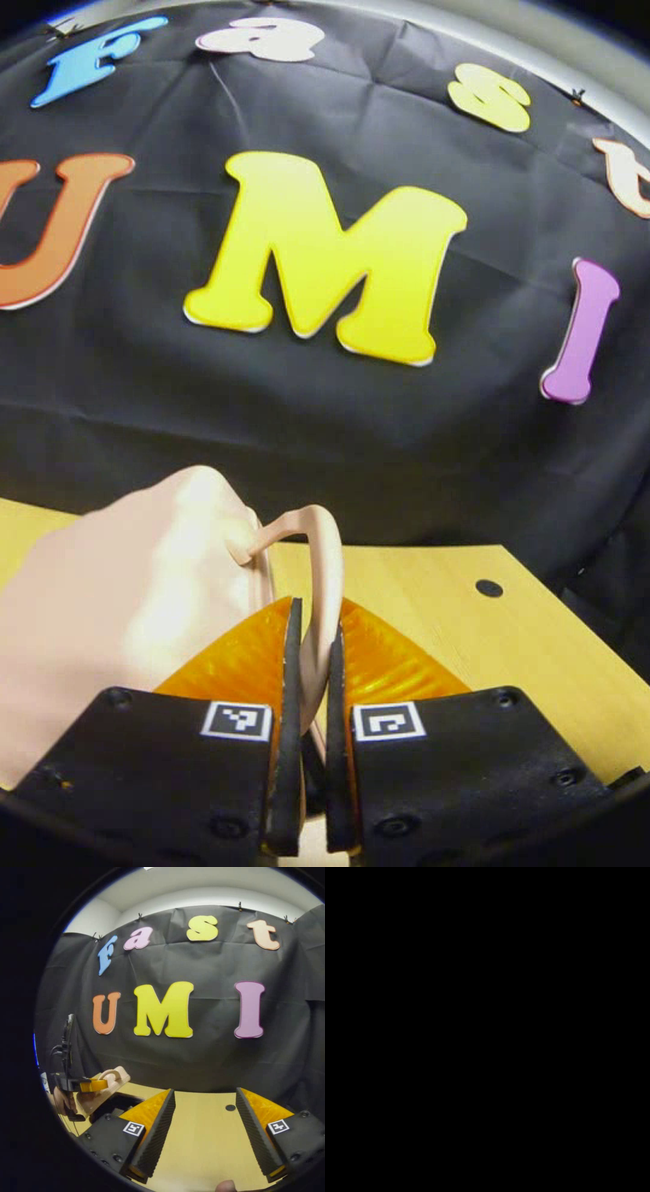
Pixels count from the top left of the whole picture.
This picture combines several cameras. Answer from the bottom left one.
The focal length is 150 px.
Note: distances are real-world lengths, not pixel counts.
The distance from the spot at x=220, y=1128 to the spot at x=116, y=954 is 1431 mm.
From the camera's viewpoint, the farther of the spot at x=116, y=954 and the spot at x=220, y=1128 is the spot at x=116, y=954.
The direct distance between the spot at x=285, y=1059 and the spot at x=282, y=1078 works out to 151 mm.
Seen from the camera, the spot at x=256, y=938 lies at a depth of 592 mm.
